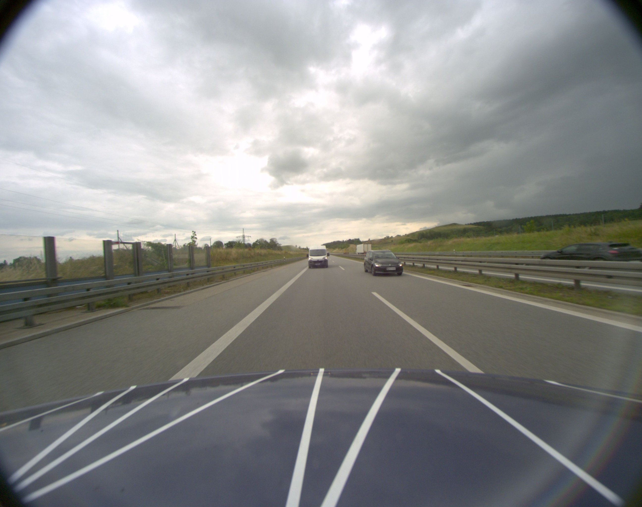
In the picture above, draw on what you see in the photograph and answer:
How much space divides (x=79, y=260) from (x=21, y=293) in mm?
6690

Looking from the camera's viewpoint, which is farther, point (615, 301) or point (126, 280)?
point (126, 280)

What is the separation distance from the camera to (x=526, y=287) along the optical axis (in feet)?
26.9

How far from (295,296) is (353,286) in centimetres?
341

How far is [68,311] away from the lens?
565 cm

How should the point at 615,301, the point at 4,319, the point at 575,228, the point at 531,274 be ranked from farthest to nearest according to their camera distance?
1. the point at 575,228
2. the point at 531,274
3. the point at 615,301
4. the point at 4,319

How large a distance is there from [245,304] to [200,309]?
1.35 metres

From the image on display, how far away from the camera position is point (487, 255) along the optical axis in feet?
95.3

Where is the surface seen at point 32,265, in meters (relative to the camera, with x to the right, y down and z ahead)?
(-13.74, 0.43, 10.67)

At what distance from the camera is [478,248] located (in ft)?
115

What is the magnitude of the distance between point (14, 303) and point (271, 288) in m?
7.63

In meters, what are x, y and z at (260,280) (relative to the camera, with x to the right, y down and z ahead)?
(-3.99, 1.59, 14.49)

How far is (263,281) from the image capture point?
14159mm

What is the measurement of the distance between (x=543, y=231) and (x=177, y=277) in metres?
36.7

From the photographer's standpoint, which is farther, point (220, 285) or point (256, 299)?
point (220, 285)

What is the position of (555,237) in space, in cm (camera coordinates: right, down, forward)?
(2542, -202, 2459)

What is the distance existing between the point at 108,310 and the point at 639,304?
14.0 m

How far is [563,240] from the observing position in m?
23.2

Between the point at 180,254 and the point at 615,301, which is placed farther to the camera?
the point at 180,254

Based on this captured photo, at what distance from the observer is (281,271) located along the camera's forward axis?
2108 centimetres

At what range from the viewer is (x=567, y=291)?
7.10 meters

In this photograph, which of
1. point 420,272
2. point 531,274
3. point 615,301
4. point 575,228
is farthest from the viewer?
point 575,228

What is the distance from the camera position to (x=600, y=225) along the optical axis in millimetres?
21539
